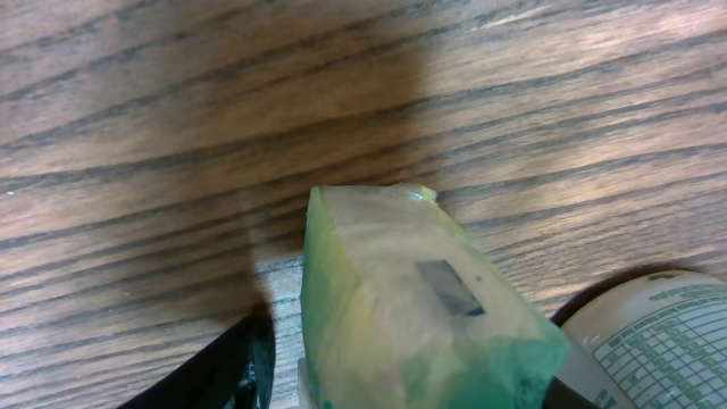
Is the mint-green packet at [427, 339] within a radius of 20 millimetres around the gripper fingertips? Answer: No.
